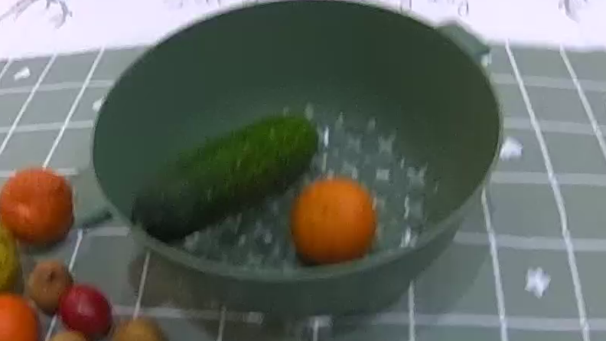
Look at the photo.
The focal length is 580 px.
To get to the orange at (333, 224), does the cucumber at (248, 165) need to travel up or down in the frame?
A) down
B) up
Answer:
A
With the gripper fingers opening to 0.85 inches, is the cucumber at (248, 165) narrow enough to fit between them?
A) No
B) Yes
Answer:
A
